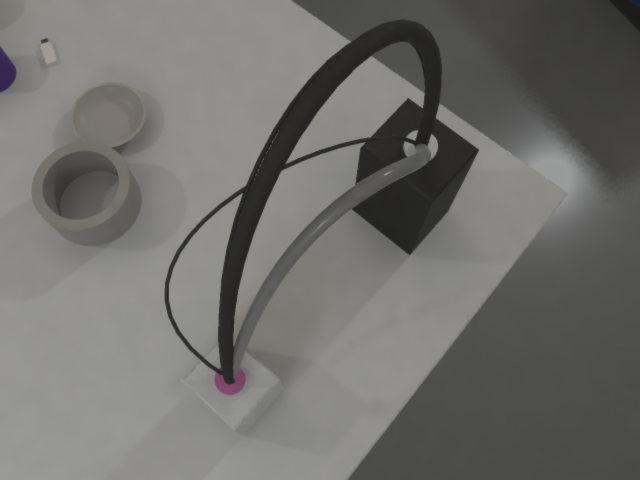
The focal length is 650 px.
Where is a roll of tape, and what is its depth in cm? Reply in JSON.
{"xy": [70, 170], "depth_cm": 69.3}
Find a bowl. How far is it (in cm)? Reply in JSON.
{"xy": [108, 114], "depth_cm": 73.4}
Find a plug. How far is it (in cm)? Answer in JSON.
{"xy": [48, 52], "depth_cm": 75.9}
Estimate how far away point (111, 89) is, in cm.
73.6
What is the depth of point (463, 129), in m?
0.73
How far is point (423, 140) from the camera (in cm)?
53.9
